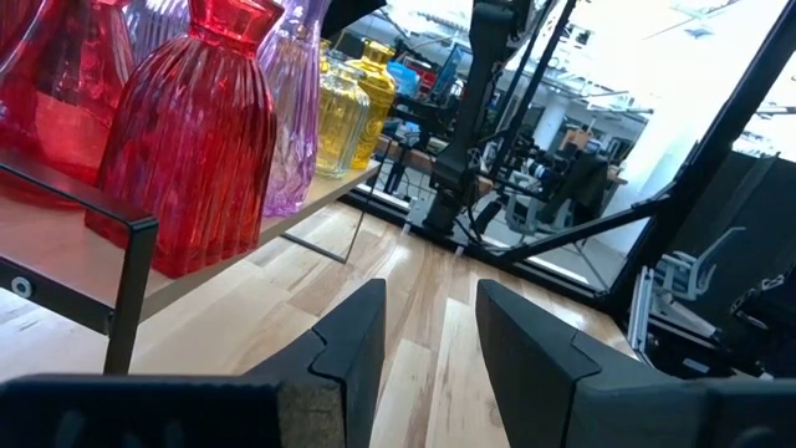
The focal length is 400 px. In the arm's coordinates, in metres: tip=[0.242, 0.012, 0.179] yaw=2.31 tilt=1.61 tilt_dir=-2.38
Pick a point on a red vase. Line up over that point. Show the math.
Red vase: at (187, 162)
Where the gripper would land: below the picture
Error right in the picture ≈ -0.096 m
Error up in the picture ≈ 0.055 m
Picture right, in the arm's axes = (cos(yaw), sin(yaw)) = (cos(2.31), sin(2.31)) = (-0.674, 0.739)
Picture up, in the arm's axes = (-sin(yaw), cos(yaw)) = (-0.739, -0.674)
Move = error right × picture right + error up × picture up = -0.096 × (-0.674, 0.739) + 0.055 × (-0.739, -0.674) = (0.024, -0.108) m
New position = tip + move = (0.242, 0.012) + (0.024, -0.108) = (0.266, -0.096) m
Length of the move = √(0.024² + (-0.108)²) = 0.111 m
Lined up before the move (within 0.02 m)? 0.111 ≥ 0.02, so no
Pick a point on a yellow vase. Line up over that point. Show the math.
Yellow vase: at (377, 82)
Where the gripper would land: below the picture
Error right in the picture ≈ -0.056 m
Error up in the picture ≈ 0.316 m
Picture right, in the arm's axes = (cos(yaw), sin(yaw)) = (cos(2.31), sin(2.31)) = (-0.674, 0.739)
Picture up, in the arm's axes = (-sin(yaw), cos(yaw)) = (-0.739, -0.674)
Move = error right × picture right + error up × picture up = -0.056 × (-0.674, 0.739) + 0.316 × (-0.739, -0.674) = (-0.196, -0.254) m
New position = tip + move = (0.242, 0.012) + (-0.196, -0.254) = (0.046, -0.242) m
Length of the move = √((-0.196)² + (-0.254)²) = 0.321 m
Lined up before the move (within 0.02 m)? 0.321 ≥ 0.02, so no
